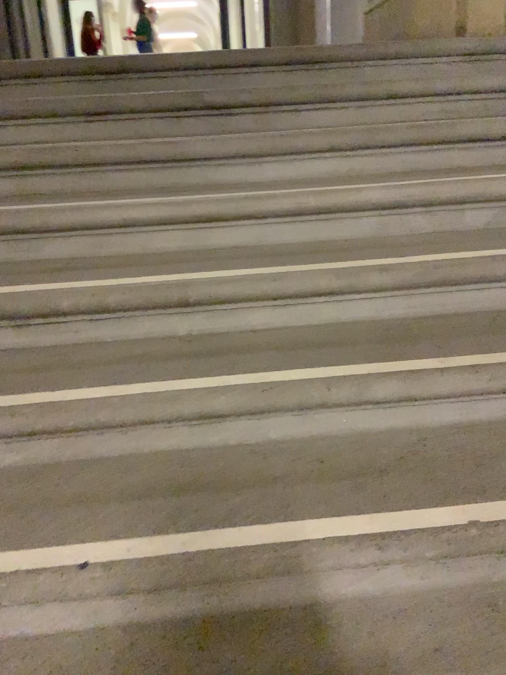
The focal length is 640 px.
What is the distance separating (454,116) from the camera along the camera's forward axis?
229 cm

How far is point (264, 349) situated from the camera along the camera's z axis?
5.07ft

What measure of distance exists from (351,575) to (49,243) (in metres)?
1.21

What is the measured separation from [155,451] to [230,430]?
0.54 feet

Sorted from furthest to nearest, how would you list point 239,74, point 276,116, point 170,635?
point 239,74
point 276,116
point 170,635

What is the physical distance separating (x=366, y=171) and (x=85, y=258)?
93 cm

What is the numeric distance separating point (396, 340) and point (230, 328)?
1.34ft

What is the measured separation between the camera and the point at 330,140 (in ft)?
7.20

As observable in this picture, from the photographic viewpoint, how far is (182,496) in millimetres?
1242

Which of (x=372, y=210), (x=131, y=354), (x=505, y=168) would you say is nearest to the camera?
(x=131, y=354)

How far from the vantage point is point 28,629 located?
44.4 inches

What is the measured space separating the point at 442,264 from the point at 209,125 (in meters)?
0.99

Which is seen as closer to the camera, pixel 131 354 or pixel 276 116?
pixel 131 354

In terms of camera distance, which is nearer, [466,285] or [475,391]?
[475,391]

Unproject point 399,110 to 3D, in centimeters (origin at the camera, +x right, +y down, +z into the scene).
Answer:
(54, -83, 232)

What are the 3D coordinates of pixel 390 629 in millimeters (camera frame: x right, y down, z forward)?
(233, 493, 1103)

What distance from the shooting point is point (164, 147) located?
2.09m

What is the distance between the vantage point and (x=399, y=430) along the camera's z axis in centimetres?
140

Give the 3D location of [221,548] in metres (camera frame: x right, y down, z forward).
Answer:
(-0.05, 0.35, 1.09)

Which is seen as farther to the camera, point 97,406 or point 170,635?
point 97,406

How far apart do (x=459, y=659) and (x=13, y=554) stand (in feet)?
2.45

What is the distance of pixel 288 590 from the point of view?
3.79ft

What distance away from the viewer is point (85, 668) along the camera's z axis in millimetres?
1063
